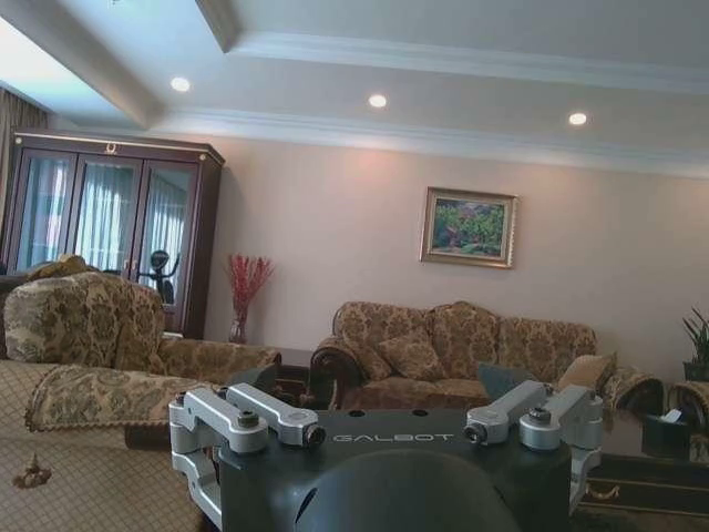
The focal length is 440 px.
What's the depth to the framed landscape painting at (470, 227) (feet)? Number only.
12.4

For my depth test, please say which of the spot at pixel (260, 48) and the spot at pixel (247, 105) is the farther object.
spot at pixel (247, 105)

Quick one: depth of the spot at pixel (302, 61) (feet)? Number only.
9.5

